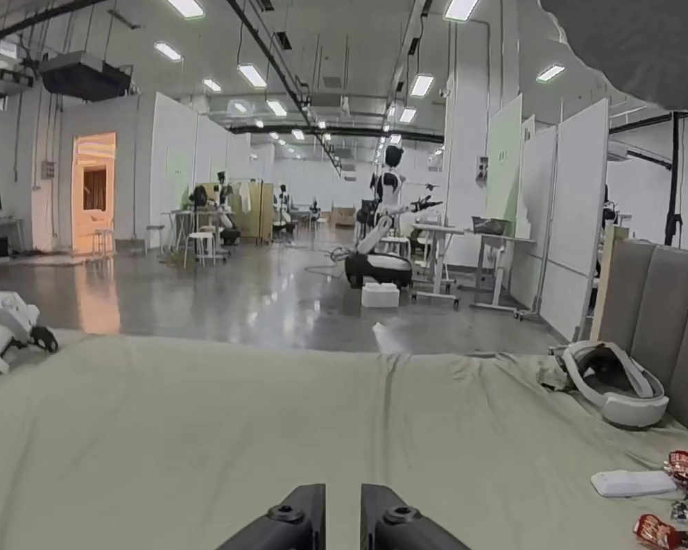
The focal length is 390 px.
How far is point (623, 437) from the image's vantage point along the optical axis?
553 millimetres

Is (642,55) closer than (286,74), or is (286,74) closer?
(642,55)

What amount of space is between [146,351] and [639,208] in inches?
374.21

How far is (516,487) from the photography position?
0.449m

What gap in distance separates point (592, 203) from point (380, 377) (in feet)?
7.645

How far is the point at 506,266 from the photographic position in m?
4.160

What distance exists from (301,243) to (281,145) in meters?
1.951

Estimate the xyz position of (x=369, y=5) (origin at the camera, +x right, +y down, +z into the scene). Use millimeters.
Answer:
(434, -4708, 5919)

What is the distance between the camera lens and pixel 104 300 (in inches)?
136.49

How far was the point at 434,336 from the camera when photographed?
2.797 m

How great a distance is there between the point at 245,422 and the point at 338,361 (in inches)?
13.02

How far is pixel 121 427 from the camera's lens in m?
0.530

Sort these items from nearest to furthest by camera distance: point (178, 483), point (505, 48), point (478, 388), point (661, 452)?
point (178, 483) → point (661, 452) → point (478, 388) → point (505, 48)

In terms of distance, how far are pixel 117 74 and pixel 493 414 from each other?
309.56 inches

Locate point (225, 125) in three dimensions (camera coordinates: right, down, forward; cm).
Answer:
(-230.2, -299.1, 730.6)

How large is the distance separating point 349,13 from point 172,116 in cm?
370.5

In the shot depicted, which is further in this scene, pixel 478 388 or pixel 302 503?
pixel 478 388

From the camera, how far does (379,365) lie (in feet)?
2.890

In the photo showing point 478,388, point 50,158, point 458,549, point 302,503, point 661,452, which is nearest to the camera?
point 458,549

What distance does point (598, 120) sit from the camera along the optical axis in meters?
2.220

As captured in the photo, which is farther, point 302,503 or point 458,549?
point 302,503

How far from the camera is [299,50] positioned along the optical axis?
23.262ft

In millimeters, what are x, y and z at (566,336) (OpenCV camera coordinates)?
(1640, 413, 2593)
